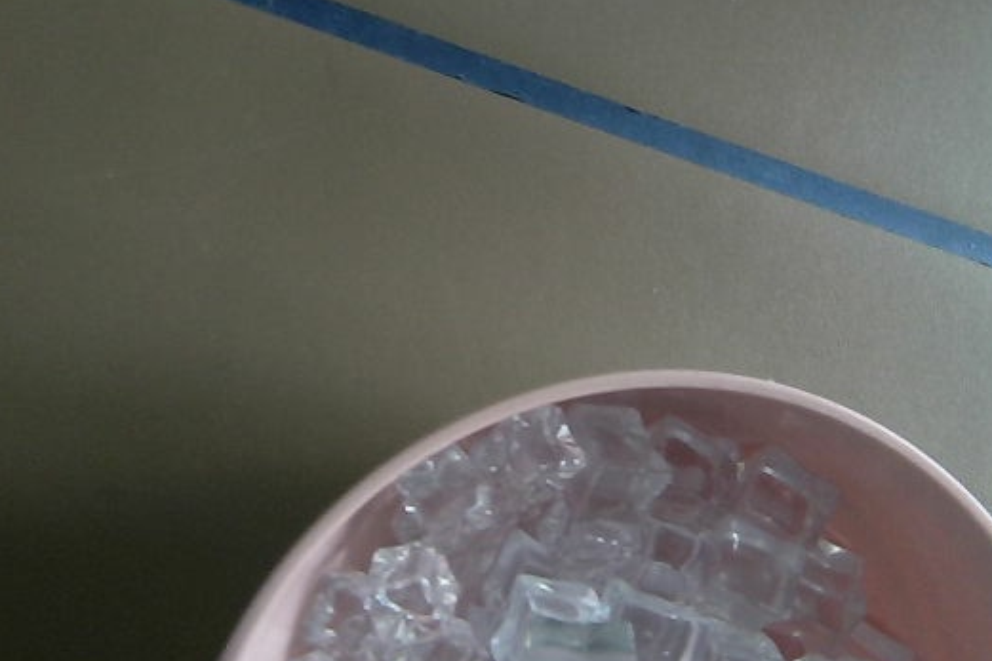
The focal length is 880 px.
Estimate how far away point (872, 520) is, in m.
0.232
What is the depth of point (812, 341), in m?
0.291
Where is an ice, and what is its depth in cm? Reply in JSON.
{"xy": [787, 500], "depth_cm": 23.7}
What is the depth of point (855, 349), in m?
0.293
